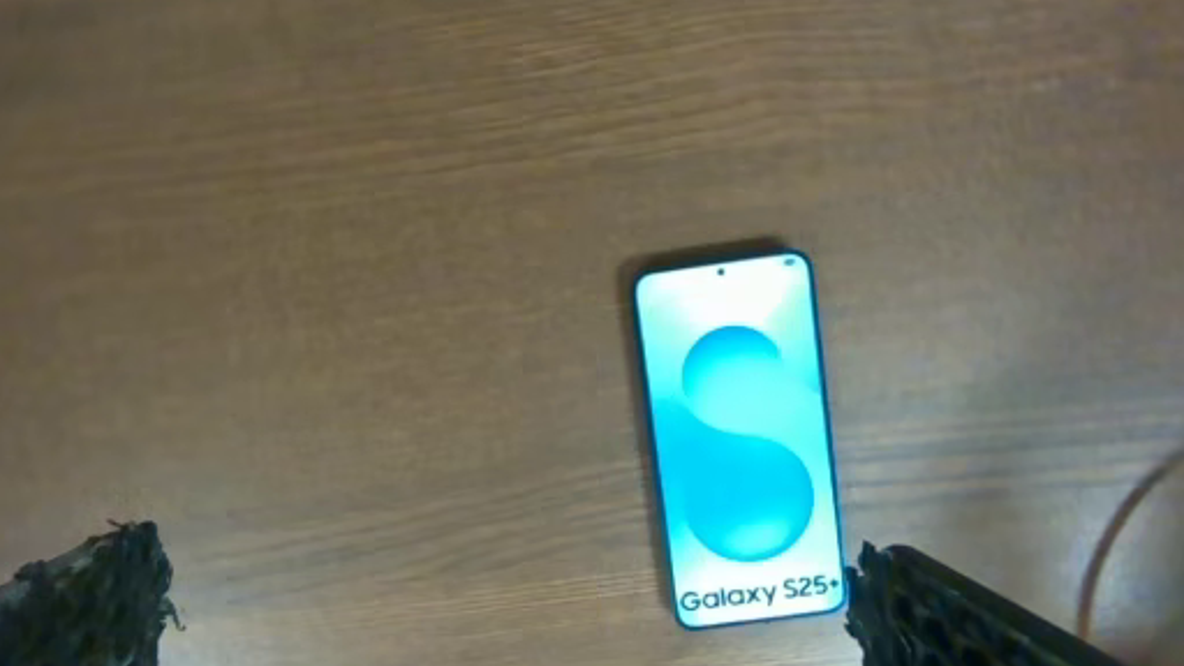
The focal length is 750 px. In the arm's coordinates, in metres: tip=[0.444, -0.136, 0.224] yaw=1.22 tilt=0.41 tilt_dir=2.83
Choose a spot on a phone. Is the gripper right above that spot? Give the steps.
Phone: at (724, 313)
Where the gripper would land: (530, 368)
Gap right in the image ~ 0.081 m
Gap up in the image ~ 0.025 m
Image right, in the arm's axes = (cos(yaw), sin(yaw)) = (cos(1.22), sin(1.22)) = (0.344, 0.939)
Image up, in the arm's axes = (-sin(yaw), cos(yaw)) = (-0.939, 0.344)
Move = gap right * image right + gap up * image up = 0.081 * (0.344, 0.939) + 0.025 * (-0.939, 0.344) = (0.004, 0.085) m
New position = tip + move = (0.444, -0.136) + (0.004, 0.085) = (0.448, -0.051) m
Length of the move = sqrt(0.004**2 + 0.085**2) = 0.085 m
Lined up (within 0.02 m)? 0.085 >= 0.02, so no
